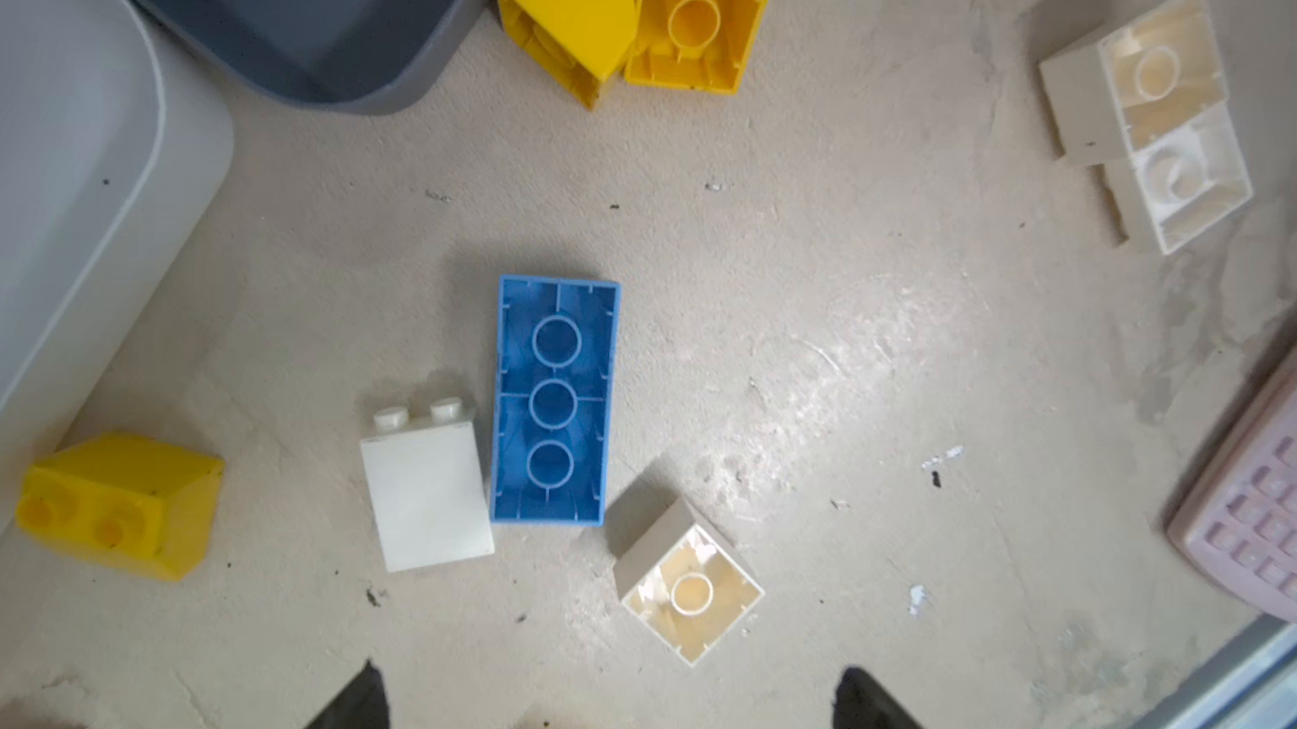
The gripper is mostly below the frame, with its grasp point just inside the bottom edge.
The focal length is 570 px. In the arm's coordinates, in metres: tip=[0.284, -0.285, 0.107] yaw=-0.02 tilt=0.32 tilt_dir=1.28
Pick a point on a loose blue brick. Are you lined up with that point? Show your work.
Loose blue brick: at (552, 401)
Going straight down, the gripper lands at: (583, 524)
Gap right in the image ≈ -0.008 m
Gap up in the image ≈ 0.032 m
Image right, in the arm's axes = (cos(yaw), sin(yaw)) = (cos(-0.02), sin(-0.02)) = (1.000, -0.020)
Image up, in the arm's axes = (-sin(yaw), cos(yaw)) = (0.020, 1.000)
Move = gap right * image right + gap up * image up = -0.008 * (1.000, -0.020) + 0.032 * (0.020, 1.000) = (-0.007, 0.032) m
Goal = tip + move = (0.284, -0.285) + (-0.007, 0.032) = (0.277, -0.253) m
Distance to move = sqrt((-0.007)^2 + 0.032^2) = 0.033 m
Lined up (within 0.02 m)? 0.033 >= 0.02, so no
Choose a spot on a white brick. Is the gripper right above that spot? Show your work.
White brick: at (426, 494)
Going straight down, the gripper lands at: (583, 524)
Gap right in the image ≈ -0.043 m
Gap up in the image ≈ 0.007 m
Image right, in the arm's axes = (cos(yaw), sin(yaw)) = (cos(-0.02), sin(-0.02)) = (1.000, -0.020)
Image up, in the arm's axes = (-sin(yaw), cos(yaw)) = (0.020, 1.000)
Move = gap right * image right + gap up * image up = -0.043 * (1.000, -0.020) + 0.007 * (0.020, 1.000) = (-0.043, 0.008) m
Goal = tip + move = (0.284, -0.285) + (-0.043, 0.008) = (0.241, -0.277) m
Distance to move = sqrt((-0.043)^2 + 0.008^2) = 0.044 m
Lined up (within 0.02 m)? 0.044 >= 0.02, so no
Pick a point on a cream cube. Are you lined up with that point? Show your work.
Cream cube: at (688, 581)
Going straight down, the gripper lands at: (583, 524)
Gap right in the image ≈ 0.031 m
Gap up in the image ≈ -0.019 m
Image right, in the arm's axes = (cos(yaw), sin(yaw)) = (cos(-0.02), sin(-0.02)) = (1.000, -0.020)
Image up, in the arm's axes = (-sin(yaw), cos(yaw)) = (0.020, 1.000)
Move = gap right * image right + gap up * image up = 0.031 * (1.000, -0.020) + (-0.019) * (0.020, 1.000) = (0.031, -0.020) m
Goal = tip + move = (0.284, -0.285) + (0.031, -0.020) = (0.315, -0.305) m
Distance to move = sqrt(0.031^2 + (-0.020)^2) = 0.037 m
Lined up (within 0.02 m)? 0.037 >= 0.02, so no
